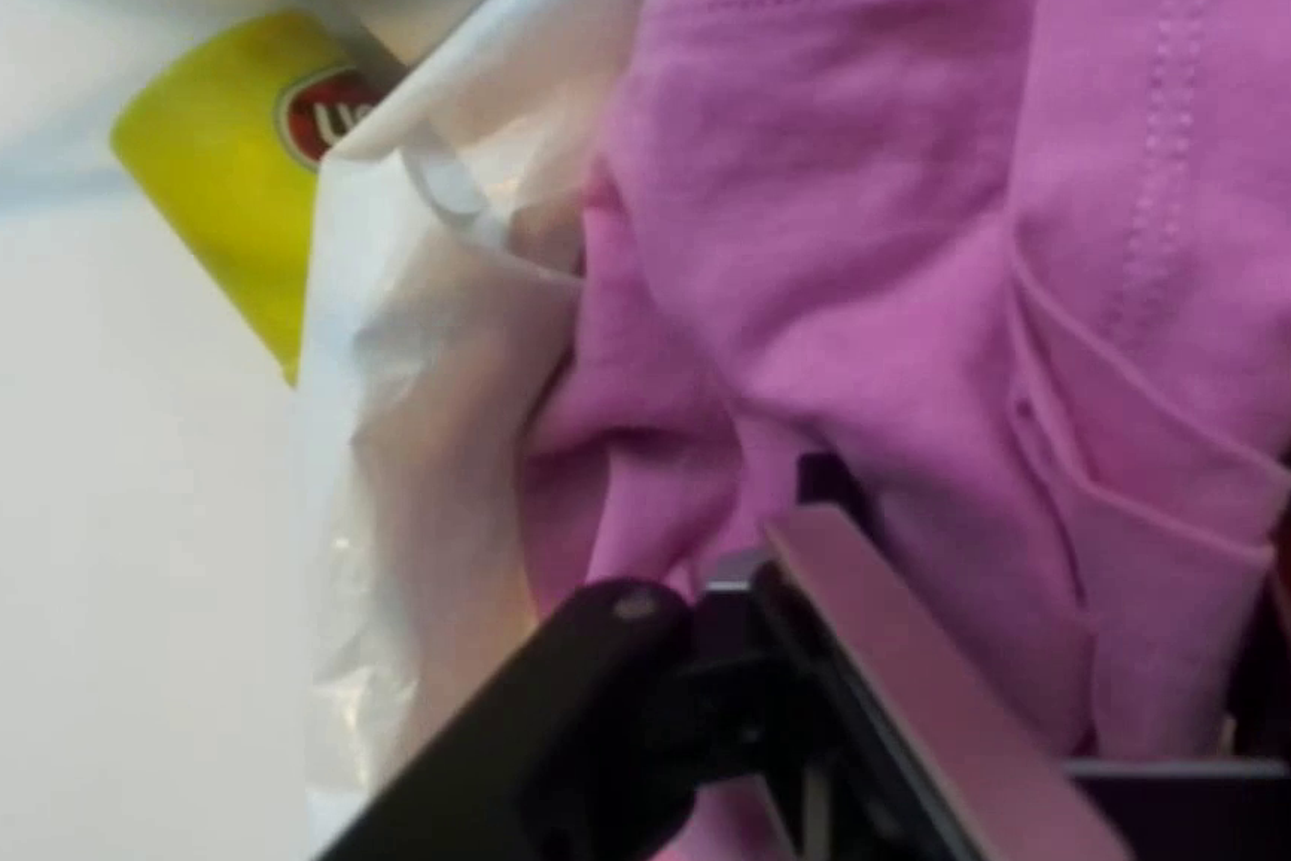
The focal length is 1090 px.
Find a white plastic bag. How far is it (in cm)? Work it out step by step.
Location: (441, 289)
Edge pixels: (312, 257), (569, 333)
Size in the image = sqrt((569 - 312)**2 + (333 - 257)**2) = 268 px
Real size ~ 3.6 cm
Distance from the camera = focal length * real size / size in the image = 1090 * 3.6 / 268 = 14.6 cm
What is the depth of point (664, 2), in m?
0.136
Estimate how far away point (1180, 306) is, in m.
0.114
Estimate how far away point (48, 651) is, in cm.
27.9
